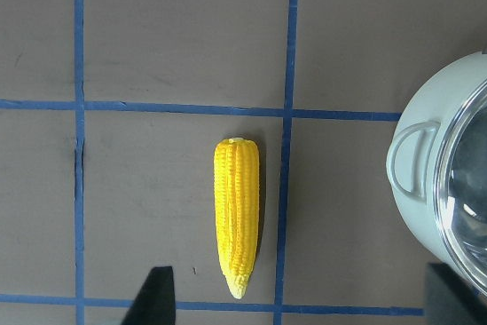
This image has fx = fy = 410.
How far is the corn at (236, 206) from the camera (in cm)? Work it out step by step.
Real span ≈ 18.4 cm
Opposite edges: (236, 138), (236, 297)
Span in the image = 297 − 138 = 159 px
Distance from the camera = focal length × real span / span in the image = 410 × 18.4 / 159 = 47.4 cm
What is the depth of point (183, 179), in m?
0.484
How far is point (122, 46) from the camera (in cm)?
46.8
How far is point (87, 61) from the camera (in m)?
0.469
